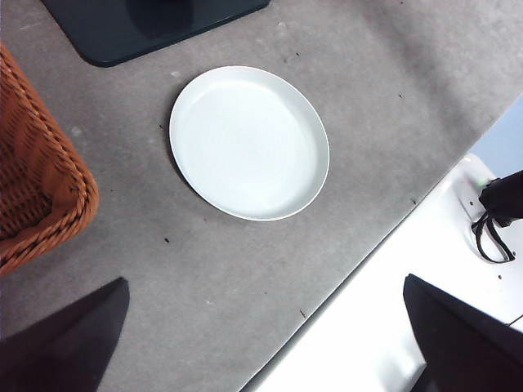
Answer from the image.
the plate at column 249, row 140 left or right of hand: left
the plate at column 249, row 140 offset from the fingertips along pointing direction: 318 millimetres
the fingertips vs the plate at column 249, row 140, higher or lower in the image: lower
